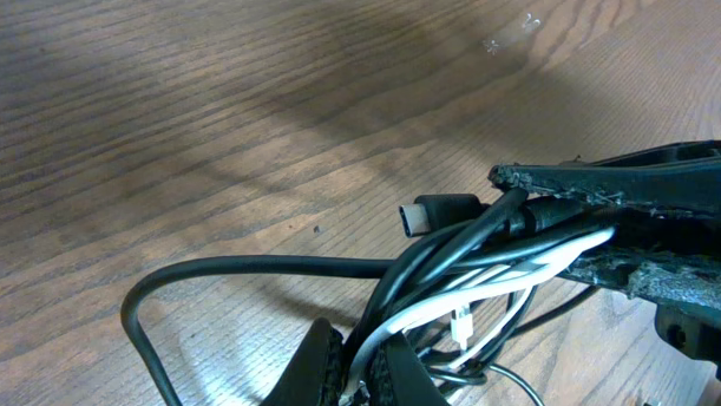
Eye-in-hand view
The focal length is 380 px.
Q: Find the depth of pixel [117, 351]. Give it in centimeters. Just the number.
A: 18
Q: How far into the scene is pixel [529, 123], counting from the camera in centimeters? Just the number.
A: 33
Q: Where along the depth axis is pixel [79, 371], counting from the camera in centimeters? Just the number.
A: 18
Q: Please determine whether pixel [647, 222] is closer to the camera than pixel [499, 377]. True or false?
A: true
